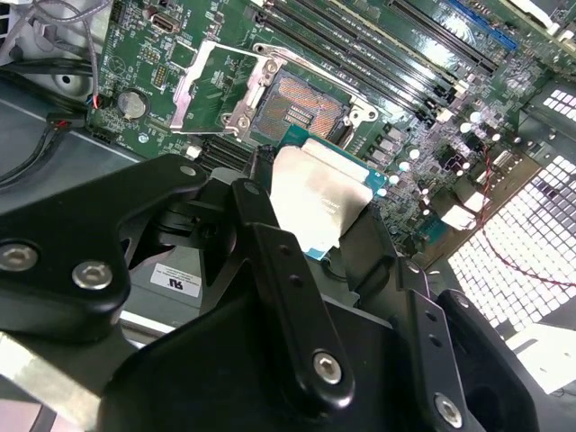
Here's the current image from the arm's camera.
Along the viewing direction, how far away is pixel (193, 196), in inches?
I'd estimate 4.1 in.
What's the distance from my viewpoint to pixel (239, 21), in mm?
Depth: 234 mm.
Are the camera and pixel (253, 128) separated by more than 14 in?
nope
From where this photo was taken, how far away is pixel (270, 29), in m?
That's 0.234 m.
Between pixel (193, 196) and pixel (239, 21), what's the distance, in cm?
It comes to 17.8 cm.
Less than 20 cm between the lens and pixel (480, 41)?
nope
